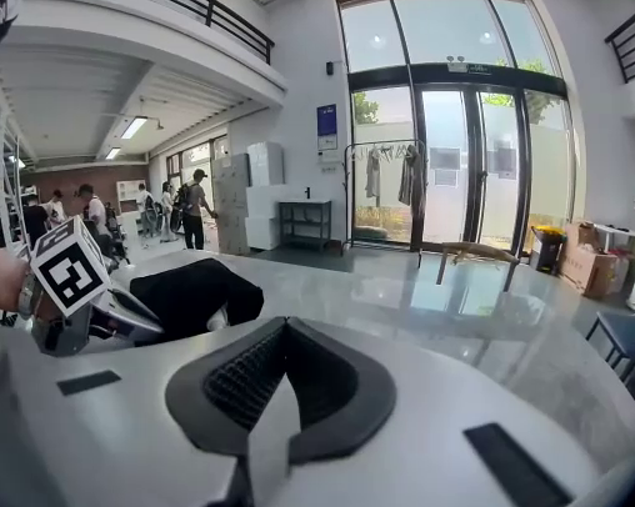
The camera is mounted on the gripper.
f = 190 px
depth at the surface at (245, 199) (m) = 2.70
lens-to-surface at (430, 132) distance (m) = 2.03
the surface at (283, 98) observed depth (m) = 2.27
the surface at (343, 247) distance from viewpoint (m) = 2.58
